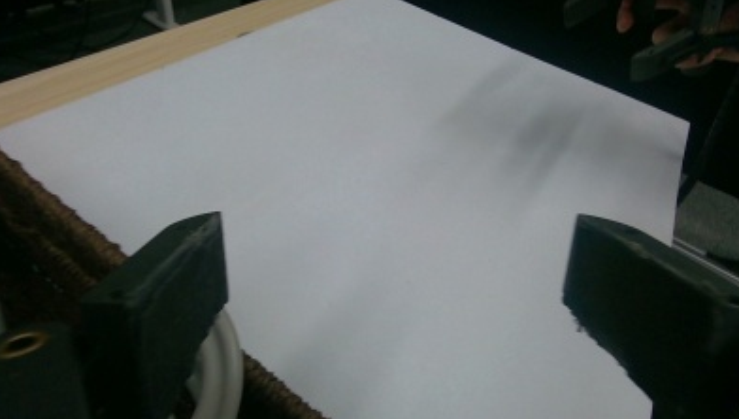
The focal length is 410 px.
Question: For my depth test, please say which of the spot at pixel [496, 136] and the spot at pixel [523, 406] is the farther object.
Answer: the spot at pixel [496, 136]

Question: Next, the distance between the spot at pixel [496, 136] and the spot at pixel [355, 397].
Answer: 0.314 metres

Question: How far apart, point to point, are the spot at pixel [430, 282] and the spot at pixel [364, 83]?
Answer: 0.265 metres

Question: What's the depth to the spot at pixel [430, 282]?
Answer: 0.299 metres

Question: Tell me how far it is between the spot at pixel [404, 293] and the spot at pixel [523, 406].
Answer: 0.100 metres

